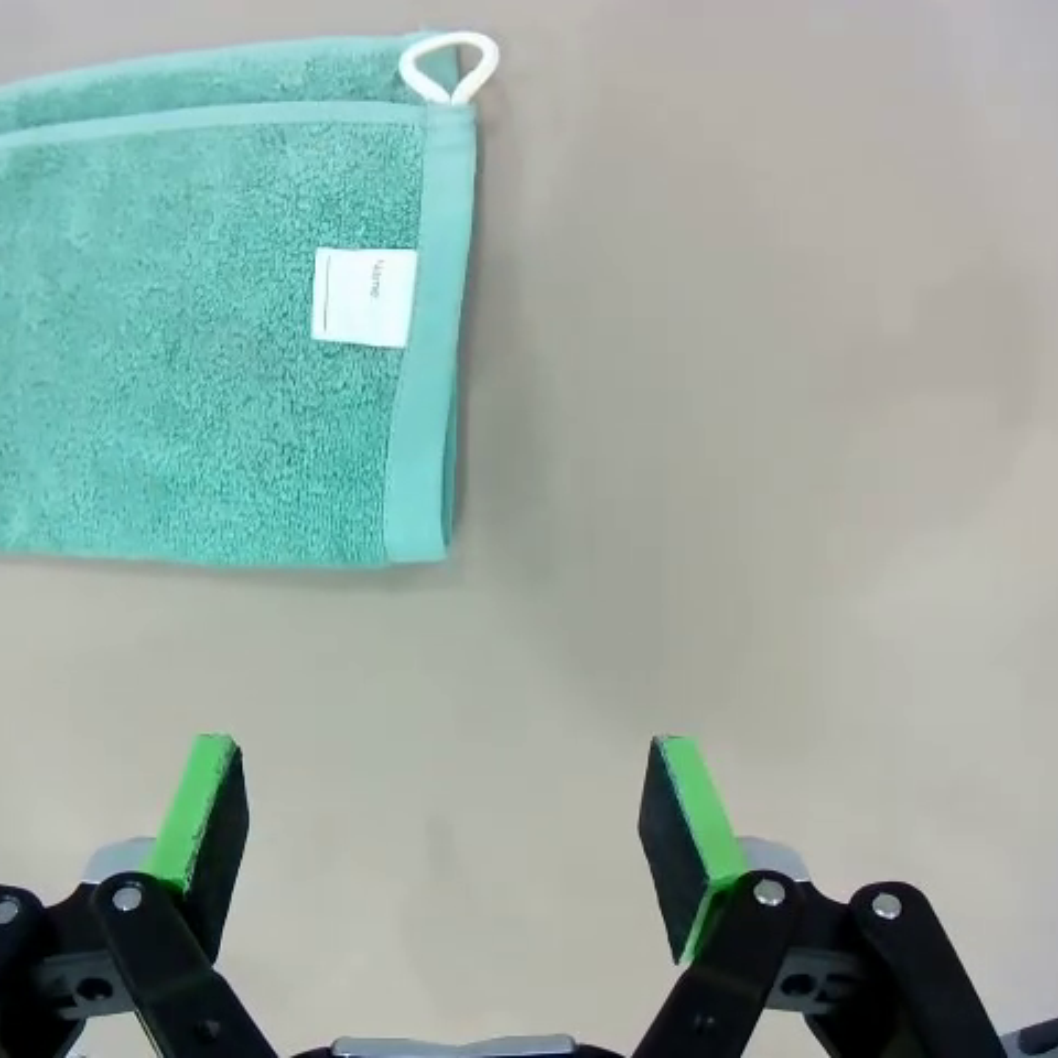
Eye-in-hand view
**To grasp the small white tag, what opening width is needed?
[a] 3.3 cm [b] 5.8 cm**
a

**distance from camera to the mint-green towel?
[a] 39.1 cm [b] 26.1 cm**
b

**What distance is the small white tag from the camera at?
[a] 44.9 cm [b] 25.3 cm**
b

